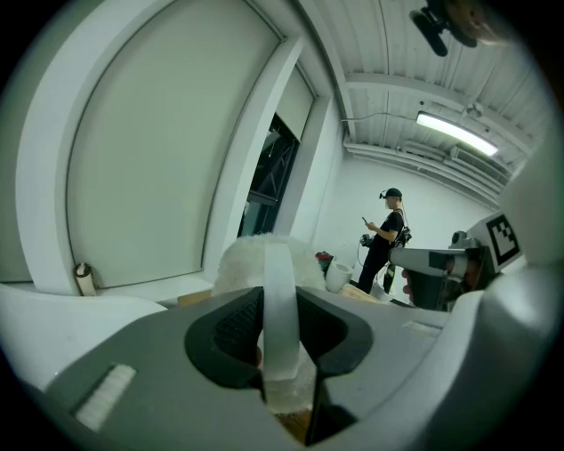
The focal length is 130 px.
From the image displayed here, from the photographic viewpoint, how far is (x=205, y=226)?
2.723ft

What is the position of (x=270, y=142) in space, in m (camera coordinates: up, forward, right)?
(0.893, 1.309, -0.117)

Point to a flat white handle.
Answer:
[280,310]

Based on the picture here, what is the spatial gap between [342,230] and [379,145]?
77.90 inches

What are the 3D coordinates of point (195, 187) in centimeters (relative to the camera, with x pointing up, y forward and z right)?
(22.5, 68.9, -50.7)

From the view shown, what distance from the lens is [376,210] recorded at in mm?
2279

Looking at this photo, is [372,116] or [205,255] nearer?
[205,255]

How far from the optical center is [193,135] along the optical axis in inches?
22.24

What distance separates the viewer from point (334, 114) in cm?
152.7

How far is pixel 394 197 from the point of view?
1.363 meters

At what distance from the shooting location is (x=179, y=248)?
707 mm

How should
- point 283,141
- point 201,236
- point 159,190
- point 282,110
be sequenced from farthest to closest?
point 283,141 → point 282,110 → point 201,236 → point 159,190

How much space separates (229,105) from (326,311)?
1050 mm

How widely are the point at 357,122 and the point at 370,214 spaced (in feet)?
5.690

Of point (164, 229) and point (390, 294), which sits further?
point (390, 294)

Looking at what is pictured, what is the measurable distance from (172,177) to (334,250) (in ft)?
8.925

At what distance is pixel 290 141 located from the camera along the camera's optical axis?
4.740 feet

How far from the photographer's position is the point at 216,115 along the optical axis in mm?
613
